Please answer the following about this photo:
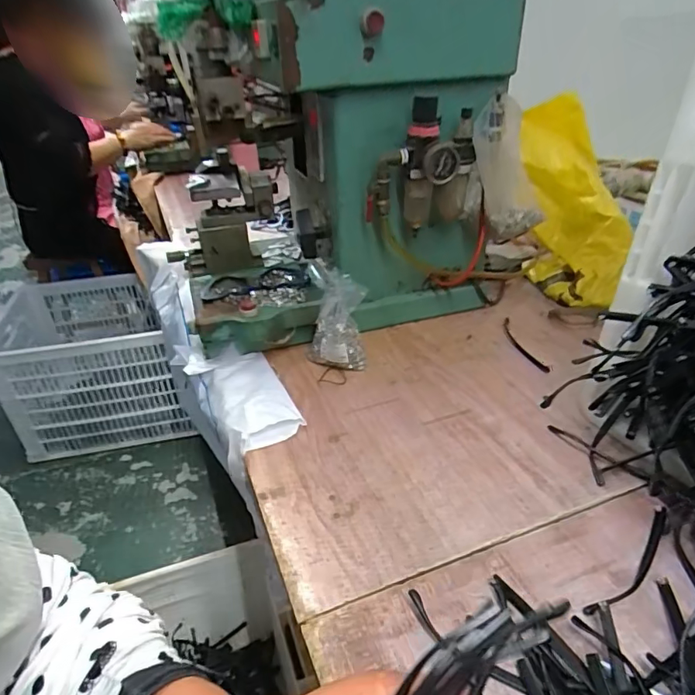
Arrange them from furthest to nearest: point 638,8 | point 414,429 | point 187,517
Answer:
point 187,517, point 638,8, point 414,429

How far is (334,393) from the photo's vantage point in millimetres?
617

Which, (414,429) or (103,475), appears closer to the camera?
(414,429)

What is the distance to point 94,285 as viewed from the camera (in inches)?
73.11

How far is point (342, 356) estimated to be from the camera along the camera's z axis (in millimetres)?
637

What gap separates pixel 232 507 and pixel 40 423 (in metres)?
0.669

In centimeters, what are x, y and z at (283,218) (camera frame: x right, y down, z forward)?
(-14.4, -28.7, 115.2)

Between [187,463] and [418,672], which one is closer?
[418,672]

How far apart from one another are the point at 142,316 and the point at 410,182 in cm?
160.6

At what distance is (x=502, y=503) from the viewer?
459 millimetres

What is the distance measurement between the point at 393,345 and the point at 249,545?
1.639 feet

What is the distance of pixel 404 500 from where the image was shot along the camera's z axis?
0.466m

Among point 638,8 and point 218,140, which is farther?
point 638,8

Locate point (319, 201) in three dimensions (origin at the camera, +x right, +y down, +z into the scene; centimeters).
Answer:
(-4.4, -22.8, 80.8)

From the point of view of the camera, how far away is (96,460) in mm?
1610

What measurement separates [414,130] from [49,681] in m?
0.600

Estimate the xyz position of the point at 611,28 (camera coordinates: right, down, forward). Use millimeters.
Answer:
(557, -671, 1114)

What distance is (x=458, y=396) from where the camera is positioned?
0.599m

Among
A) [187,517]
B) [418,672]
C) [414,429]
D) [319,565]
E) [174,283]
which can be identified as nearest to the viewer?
[418,672]

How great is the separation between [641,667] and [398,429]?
287mm

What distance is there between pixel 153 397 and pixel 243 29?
46.74 inches

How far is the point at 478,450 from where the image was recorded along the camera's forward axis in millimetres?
522

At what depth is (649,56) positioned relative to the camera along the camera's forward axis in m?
1.086
